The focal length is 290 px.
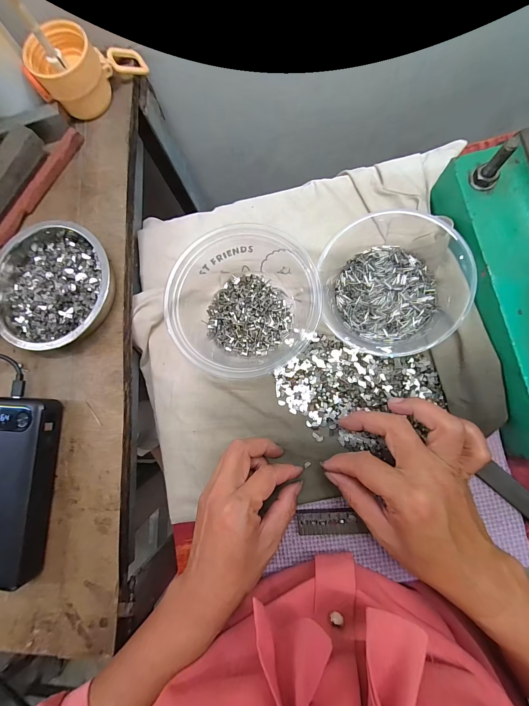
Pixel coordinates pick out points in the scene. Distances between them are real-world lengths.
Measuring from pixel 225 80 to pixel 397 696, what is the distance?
62.8 centimetres

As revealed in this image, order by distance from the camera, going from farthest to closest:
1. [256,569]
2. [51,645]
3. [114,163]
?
[114,163]
[51,645]
[256,569]

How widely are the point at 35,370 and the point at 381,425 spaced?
0.33 metres

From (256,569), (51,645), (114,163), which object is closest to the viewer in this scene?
(256,569)

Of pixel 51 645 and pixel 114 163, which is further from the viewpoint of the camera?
pixel 114 163

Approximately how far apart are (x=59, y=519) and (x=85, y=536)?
0.100 feet

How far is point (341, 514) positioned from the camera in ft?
0.83

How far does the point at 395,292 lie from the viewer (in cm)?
26.9

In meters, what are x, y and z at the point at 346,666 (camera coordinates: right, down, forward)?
(0.050, 0.191, 0.177)

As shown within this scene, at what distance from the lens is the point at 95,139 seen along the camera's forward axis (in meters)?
0.32

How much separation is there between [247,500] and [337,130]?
1.742 ft

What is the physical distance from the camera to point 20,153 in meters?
0.29

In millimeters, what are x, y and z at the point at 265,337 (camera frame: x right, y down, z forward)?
(0, -15, 294)

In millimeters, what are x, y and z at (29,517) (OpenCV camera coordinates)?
(-202, 141, 249)

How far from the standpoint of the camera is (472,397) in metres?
0.24

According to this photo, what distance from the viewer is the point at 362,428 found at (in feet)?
0.75

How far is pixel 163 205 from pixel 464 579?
2.083 feet

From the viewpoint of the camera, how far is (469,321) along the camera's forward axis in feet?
0.80

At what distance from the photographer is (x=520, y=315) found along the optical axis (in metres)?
0.22

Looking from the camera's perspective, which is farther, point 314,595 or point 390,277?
point 390,277

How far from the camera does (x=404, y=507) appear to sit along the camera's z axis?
18.6 cm

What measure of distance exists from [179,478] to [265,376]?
13.4cm
